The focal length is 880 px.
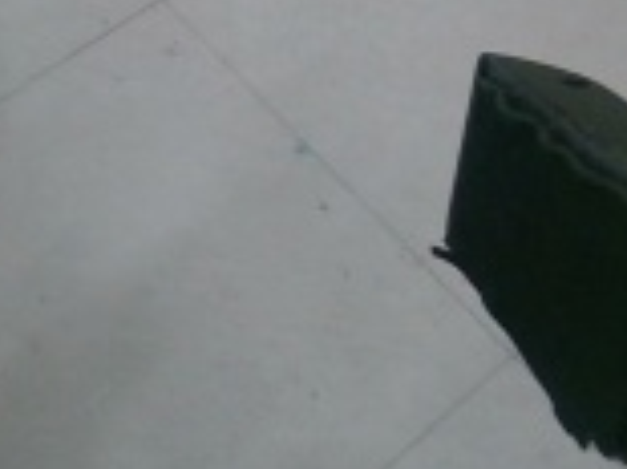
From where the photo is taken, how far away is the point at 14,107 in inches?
6.08

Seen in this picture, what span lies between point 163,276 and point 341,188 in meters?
0.036

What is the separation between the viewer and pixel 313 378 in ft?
0.477

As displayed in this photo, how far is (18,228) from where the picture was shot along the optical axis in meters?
0.145

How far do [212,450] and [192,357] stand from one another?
0.049 ft

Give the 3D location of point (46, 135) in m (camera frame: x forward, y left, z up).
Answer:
(0.154, 0.049, 0.018)

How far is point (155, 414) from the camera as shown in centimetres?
13.8

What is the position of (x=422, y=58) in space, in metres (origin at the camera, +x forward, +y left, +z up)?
(0.174, -0.020, 0.034)

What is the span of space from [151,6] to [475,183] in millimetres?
88

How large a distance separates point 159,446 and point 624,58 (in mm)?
115

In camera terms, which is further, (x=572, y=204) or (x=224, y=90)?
(x=224, y=90)

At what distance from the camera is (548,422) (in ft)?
0.493

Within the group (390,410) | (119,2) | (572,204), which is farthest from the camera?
(119,2)

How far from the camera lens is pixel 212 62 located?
0.166 m

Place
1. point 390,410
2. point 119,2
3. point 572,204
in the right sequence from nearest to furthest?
1. point 572,204
2. point 390,410
3. point 119,2

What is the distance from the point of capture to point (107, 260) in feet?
0.480

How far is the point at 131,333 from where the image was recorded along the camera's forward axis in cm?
14.2

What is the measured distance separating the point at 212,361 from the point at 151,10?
0.233 feet

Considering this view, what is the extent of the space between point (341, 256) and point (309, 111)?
0.029 metres

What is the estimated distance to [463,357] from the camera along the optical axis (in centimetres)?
15.2

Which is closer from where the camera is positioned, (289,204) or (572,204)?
(572,204)

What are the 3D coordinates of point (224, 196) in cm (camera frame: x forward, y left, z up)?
(15.5, 1.6, 0.7)
